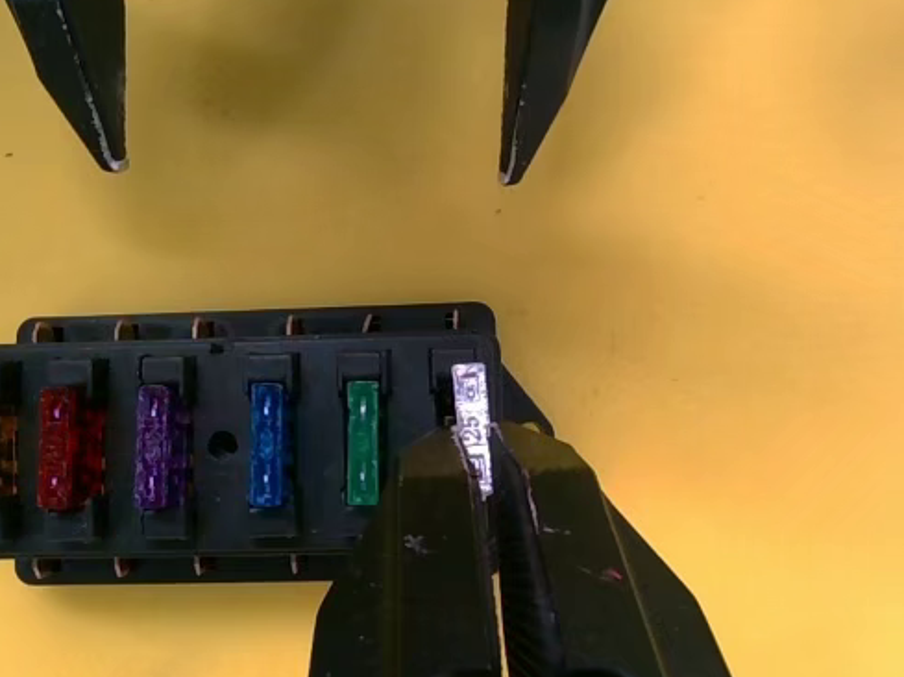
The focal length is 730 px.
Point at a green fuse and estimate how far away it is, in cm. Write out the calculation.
Location: (361, 391)
Edges: (363, 381), (363, 505)
Size in the image = 505 - 381 = 124 px
Physical size ≈ 2.0 cm
Distance from the camera = focal length * physical size / size in the image = 730 * 2.0 / 124 = 11.8 cm
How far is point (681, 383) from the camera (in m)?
0.149
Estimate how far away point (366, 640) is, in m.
0.062
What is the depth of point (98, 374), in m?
0.123
